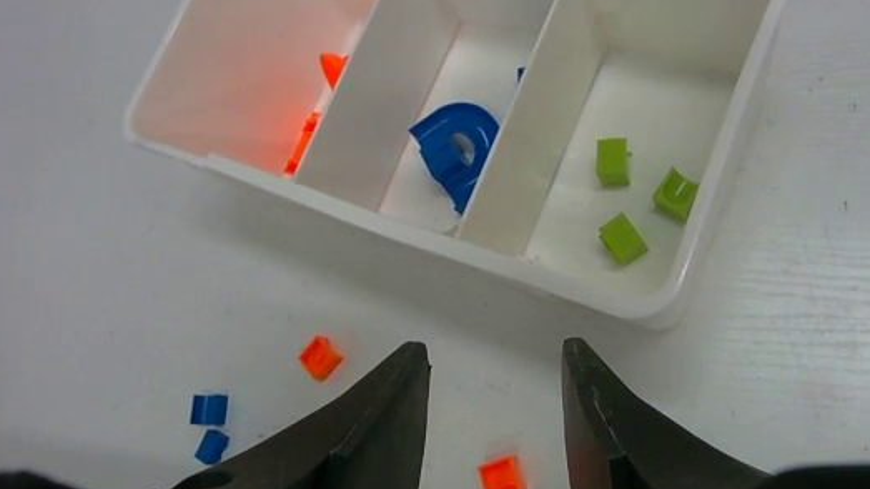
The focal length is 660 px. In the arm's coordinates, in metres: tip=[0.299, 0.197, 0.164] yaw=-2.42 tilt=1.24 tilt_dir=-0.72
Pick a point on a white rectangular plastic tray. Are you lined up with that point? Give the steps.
White rectangular plastic tray: pixel (634, 5)
Going straight down, the gripper lands at: (627, 420)
Gap right in the image ~ 0.025 m
Gap up in the image ~ 0.163 m
Image right, in the arm's axes = (cos(yaw), sin(yaw)) = (cos(-2.42), sin(-2.42)) = (-0.751, -0.661)
Image up, in the arm's axes = (-sin(yaw), cos(yaw)) = (0.661, -0.751)
Move = gap right * image right + gap up * image up = 0.025 * (-0.751, -0.661) + 0.163 * (0.661, -0.751) = (0.089, -0.139) m
New position = tip + move = (0.299, 0.197) + (0.089, -0.139) = (0.388, 0.058) m
Length of the move = sqrt(0.089**2 + (-0.139)**2) = 0.165 m
Lined up (within 0.02 m)? 0.165 >= 0.02, so no
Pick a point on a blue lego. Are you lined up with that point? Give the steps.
Blue lego: pixel (456, 135)
Going straight down, the gripper lands at: (627, 420)
Gap right in the image ~ -0.070 m
Gap up in the image ~ 0.137 m
Image right, in the arm's axes = (cos(yaw), sin(yaw)) = (cos(-2.42), sin(-2.42)) = (-0.751, -0.661)
Image up, in the arm's axes = (-sin(yaw), cos(yaw)) = (0.661, -0.751)
Move = gap right * image right + gap up * image up = -0.070 * (-0.751, -0.661) + 0.137 * (0.661, -0.751) = (0.143, -0.057) m
New position = tip + move = (0.299, 0.197) + (0.143, -0.057) = (0.442, 0.140) m
Length of the move = sqrt(0.143**2 + (-0.057)**2) = 0.154 m
Lined up (within 0.02 m)? 0.154 >= 0.02, so no
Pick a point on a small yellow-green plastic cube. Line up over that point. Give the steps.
Small yellow-green plastic cube: pixel (619, 235)
Going straight down, the gripper lands at: (627, 420)
Gap right in the image ~ 0.007 m
Gap up in the image ~ 0.073 m
Image right, in the arm's axes = (cos(yaw), sin(yaw)) = (cos(-2.42), sin(-2.42)) = (-0.751, -0.661)
Image up, in the arm's axes = (-sin(yaw), cos(yaw)) = (0.661, -0.751)
Move = gap right * image right + gap up * image up = 0.007 * (-0.751, -0.661) + 0.073 * (0.661, -0.751) = (0.043, -0.059) m
New position = tip + move = (0.299, 0.197) + (0.043, -0.059) = (0.342, 0.138) m
Length of the move = sqrt(0.043**2 + (-0.059)**2) = 0.073 m
Lined up to begin with (within 0.02 m)? 0.073 >= 0.02, so no
